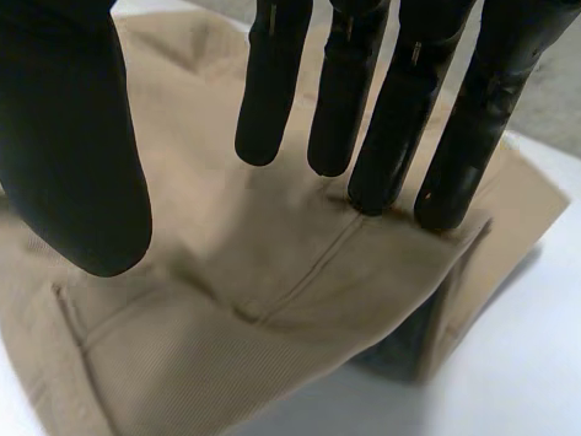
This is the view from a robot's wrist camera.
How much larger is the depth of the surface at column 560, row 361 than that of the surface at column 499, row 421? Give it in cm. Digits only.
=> 4.2
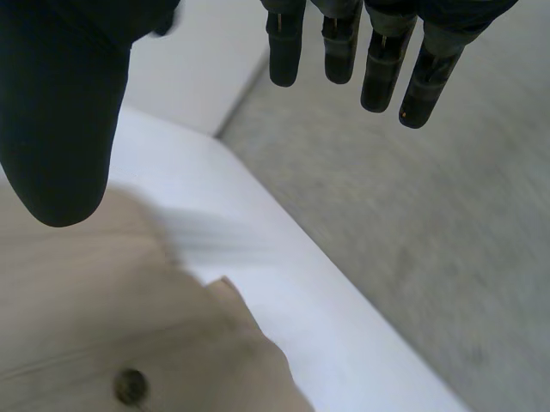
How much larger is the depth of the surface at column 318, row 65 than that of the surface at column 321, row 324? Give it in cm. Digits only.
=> 32.7
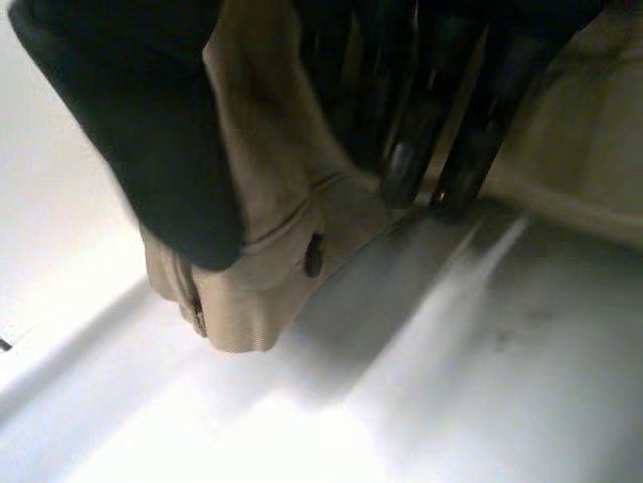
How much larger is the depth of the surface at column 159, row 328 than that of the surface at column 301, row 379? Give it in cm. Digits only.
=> 6.6
